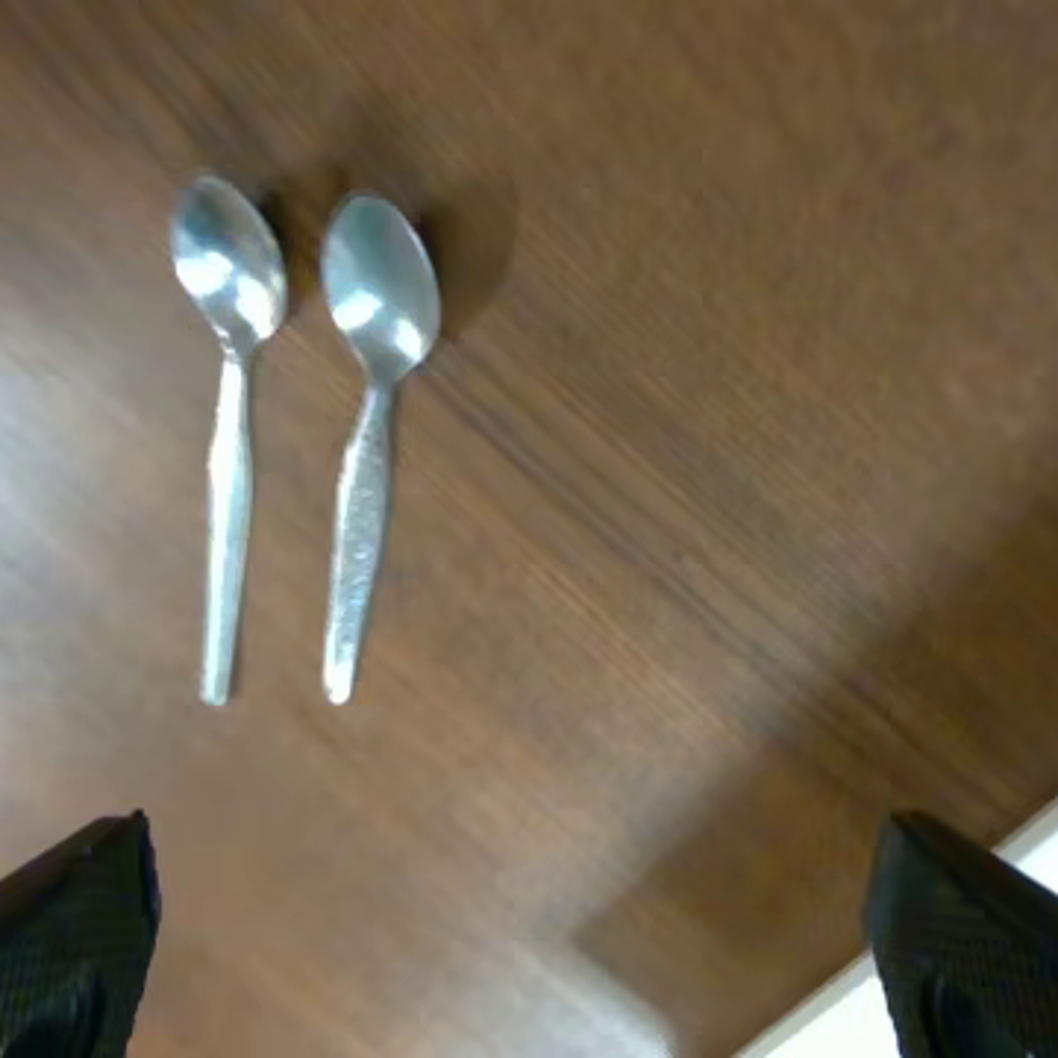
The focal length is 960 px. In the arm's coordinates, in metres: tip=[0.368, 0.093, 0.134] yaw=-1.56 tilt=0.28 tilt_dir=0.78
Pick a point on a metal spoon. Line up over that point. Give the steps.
Metal spoon: at (380, 277)
Going straight down, the gripper lands at: (631, 526)
Error right in the picture ~ -0.055 m
Error up in the picture ~ 0.058 m
Picture right, in the arm's axes = (cos(yaw), sin(yaw)) = (cos(-1.56), sin(-1.56)) = (0.011, -1.000)
Picture up, in the arm's axes = (-sin(yaw), cos(yaw)) = (1.000, 0.011)
Move = error right * picture right + error up * picture up = -0.055 * (0.011, -1.000) + 0.058 * (1.000, 0.011) = (0.057, 0.056) m
New position = tip + move = (0.368, 0.093) + (0.057, 0.056) = (0.425, 0.149) m
Distance to move = sqrt(0.057**2 + 0.056**2) = 0.080 m
Lined up before moving (within 0.02 m)? 0.080 >= 0.02, so no
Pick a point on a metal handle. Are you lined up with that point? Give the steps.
Metal handle: at (368, 454)
Going straight down, the gripper lands at: (631, 526)
Error right in the picture ~ -0.066 m
Error up in the picture ~ 0.015 m
Picture right, in the arm's axes = (cos(yaw), sin(yaw)) = (cos(-1.56), sin(-1.56)) = (0.011, -1.000)
Picture up, in the arm's axes = (-sin(yaw), cos(yaw)) = (1.000, 0.011)
Move = error right * picture right + error up * picture up = -0.066 * (0.011, -1.000) + 0.015 * (1.000, 0.011) = (0.014, 0.066) m
New position = tip + move = (0.368, 0.093) + (0.014, 0.066) = (0.382, 0.159) m
Distance to move = sqrt(0.014**2 + 0.066**2) = 0.067 m
Lined up (within 0.02 m)? 0.067 >= 0.02, so no
